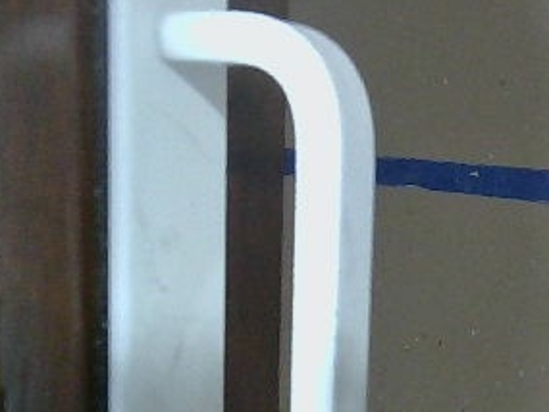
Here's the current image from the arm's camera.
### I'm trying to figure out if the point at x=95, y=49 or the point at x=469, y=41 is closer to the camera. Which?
point at x=95, y=49

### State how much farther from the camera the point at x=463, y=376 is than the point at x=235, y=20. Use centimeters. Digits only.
14.4

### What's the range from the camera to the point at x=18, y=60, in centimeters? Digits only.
12.1

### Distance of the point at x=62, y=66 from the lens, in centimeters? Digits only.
12.8

